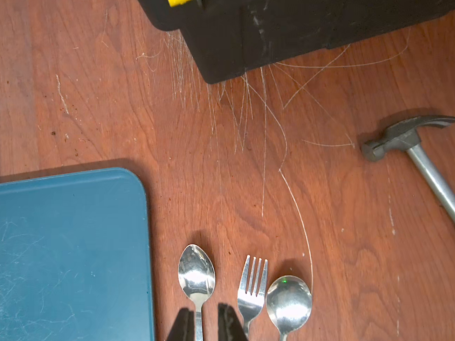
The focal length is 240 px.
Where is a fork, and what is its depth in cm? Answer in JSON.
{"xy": [250, 294], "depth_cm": 21.1}
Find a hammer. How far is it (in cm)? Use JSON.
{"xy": [400, 138], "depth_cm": 18.5}
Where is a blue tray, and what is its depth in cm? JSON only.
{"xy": [19, 314], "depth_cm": 26.1}
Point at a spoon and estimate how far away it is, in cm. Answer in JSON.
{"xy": [288, 295], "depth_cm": 19.2}
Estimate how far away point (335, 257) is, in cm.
20.1
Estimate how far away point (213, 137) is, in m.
0.234
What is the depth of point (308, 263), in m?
0.204
